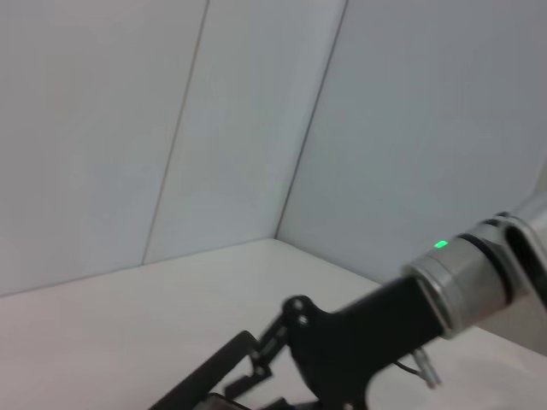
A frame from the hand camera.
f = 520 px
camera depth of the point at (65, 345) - 46.4 cm.
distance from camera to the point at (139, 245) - 65.9 cm.
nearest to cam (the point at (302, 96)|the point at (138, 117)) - The point at (138, 117).
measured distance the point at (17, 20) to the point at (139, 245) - 31.4 cm.
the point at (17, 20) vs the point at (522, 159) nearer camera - The point at (17, 20).
